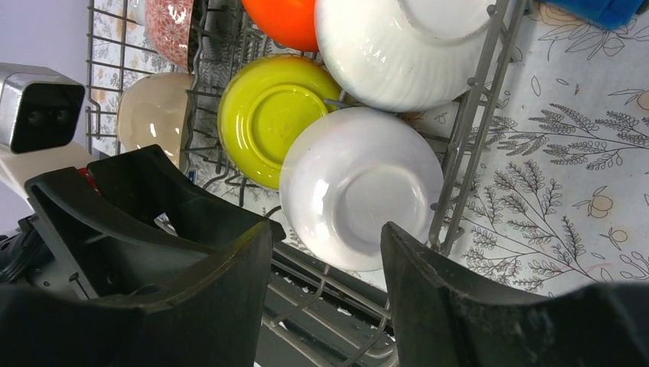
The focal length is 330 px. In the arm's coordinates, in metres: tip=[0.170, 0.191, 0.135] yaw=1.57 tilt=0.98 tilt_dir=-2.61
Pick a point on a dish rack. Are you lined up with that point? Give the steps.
Dish rack: pixel (239, 40)
Going straight down, the gripper lands at: (378, 214)
Error right in the picture: about -0.219 m
Error up in the picture: about 0.166 m
Picture right, in the arm's axes = (cos(yaw), sin(yaw)) = (cos(1.57), sin(1.57)) = (0.001, 1.000)
Picture up, in the arm's axes = (-sin(yaw), cos(yaw)) = (-1.000, 0.001)
Move = error right * picture right + error up * picture up = -0.219 * (0.001, 1.000) + 0.166 * (-1.000, 0.001) = (-0.166, -0.219) m
New position = tip + move = (0.170, 0.191) + (-0.166, -0.219) = (0.004, -0.028) m
Length of the move = sqrt((-0.166)^2 + (-0.219)^2) = 0.275 m
Lined up (within 0.02 m)? 0.275 >= 0.02, so no
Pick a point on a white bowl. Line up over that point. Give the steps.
White bowl: pixel (361, 180)
Going straight down, the gripper lands at: (378, 214)
Error right in the picture: about -0.006 m
Error up in the picture: about 0.020 m
Picture right, in the arm's axes = (cos(yaw), sin(yaw)) = (cos(1.57), sin(1.57)) = (0.001, 1.000)
Picture up, in the arm's axes = (-sin(yaw), cos(yaw)) = (-1.000, 0.001)
Move = error right * picture right + error up * picture up = -0.006 * (0.001, 1.000) + 0.020 * (-1.000, 0.001) = (-0.020, -0.006) m
New position = tip + move = (0.170, 0.191) + (-0.020, -0.006) = (0.150, 0.185) m
Length of the move = sqrt((-0.020)^2 + (-0.006)^2) = 0.021 m
Lined up already (within 0.02 m)? 0.021 >= 0.02, so no
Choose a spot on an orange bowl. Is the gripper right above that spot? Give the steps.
Orange bowl: pixel (282, 17)
Going straight down, the gripper lands at: (378, 214)
Error right in the picture: about -0.072 m
Error up in the picture: about 0.127 m
Picture right, in the arm's axes = (cos(yaw), sin(yaw)) = (cos(1.57), sin(1.57)) = (0.001, 1.000)
Picture up, in the arm's axes = (-sin(yaw), cos(yaw)) = (-1.000, 0.001)
Move = error right * picture right + error up * picture up = -0.072 * (0.001, 1.000) + 0.127 * (-1.000, 0.001) = (-0.127, -0.072) m
New position = tip + move = (0.170, 0.191) + (-0.127, -0.072) = (0.043, 0.119) m
Length of the move = sqrt((-0.127)^2 + (-0.072)^2) = 0.146 m
Lined up (within 0.02 m)? 0.146 >= 0.02, so no
